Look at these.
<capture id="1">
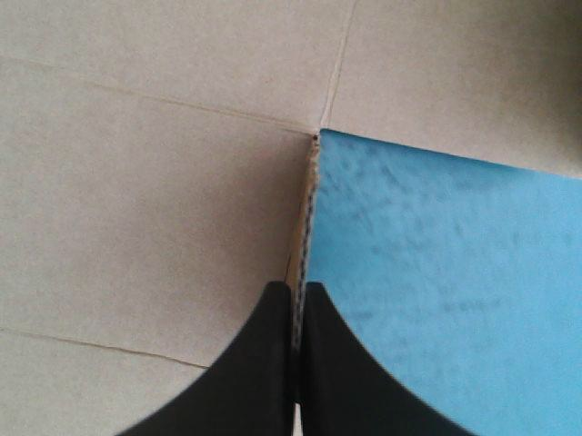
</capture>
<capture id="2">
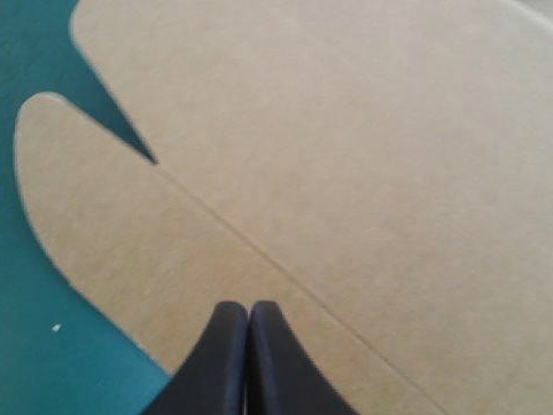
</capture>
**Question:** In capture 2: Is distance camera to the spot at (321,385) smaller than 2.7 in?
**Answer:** no

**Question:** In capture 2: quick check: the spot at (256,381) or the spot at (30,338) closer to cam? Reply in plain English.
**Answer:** Out of the spot at (256,381) and the spot at (30,338), closest to the camera is the spot at (256,381).

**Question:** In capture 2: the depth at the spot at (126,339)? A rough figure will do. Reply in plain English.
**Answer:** By my estimate, the spot at (126,339) is 14 in from the camera.

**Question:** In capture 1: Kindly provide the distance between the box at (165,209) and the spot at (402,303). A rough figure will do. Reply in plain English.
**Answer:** The distance of the box at (165,209) from the spot at (402,303) is about 4 in.

